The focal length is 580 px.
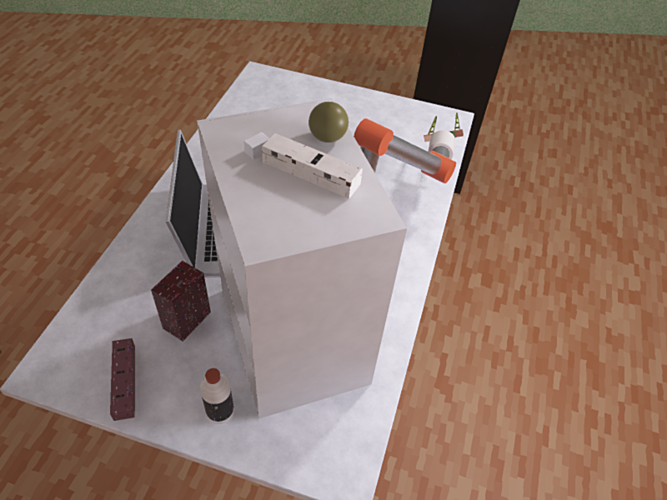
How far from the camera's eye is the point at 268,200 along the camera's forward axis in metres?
0.99

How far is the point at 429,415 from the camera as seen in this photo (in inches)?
84.20

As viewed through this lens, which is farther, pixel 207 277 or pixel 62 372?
pixel 207 277

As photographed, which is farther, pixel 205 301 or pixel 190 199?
pixel 190 199

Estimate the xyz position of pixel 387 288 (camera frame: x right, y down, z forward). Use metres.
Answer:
(0.100, 0.072, 1.090)

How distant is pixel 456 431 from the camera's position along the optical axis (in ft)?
6.91

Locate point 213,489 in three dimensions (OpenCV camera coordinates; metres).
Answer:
(-0.395, 0.791, 1.927)

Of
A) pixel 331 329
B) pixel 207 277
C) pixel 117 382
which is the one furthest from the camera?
pixel 207 277

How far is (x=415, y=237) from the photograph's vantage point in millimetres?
1703

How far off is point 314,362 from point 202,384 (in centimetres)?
24.1

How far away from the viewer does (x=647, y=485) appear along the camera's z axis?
201.8 centimetres

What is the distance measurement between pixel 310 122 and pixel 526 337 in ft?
5.46

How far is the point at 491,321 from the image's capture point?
2423 millimetres

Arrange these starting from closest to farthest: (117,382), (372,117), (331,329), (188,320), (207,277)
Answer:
(331,329) → (117,382) → (188,320) → (207,277) → (372,117)

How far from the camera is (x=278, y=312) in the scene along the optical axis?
1.02 metres

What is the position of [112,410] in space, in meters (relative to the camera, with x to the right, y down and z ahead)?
(-0.480, 0.350, 1.272)

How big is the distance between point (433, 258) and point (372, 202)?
694mm

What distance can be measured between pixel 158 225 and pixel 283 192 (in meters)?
0.79

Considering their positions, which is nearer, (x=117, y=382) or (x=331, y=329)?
(x=331, y=329)

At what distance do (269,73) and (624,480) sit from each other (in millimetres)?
1931

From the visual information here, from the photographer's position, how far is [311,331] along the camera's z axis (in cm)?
111.0

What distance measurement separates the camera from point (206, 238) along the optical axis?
163.6cm

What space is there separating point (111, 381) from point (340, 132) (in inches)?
30.19
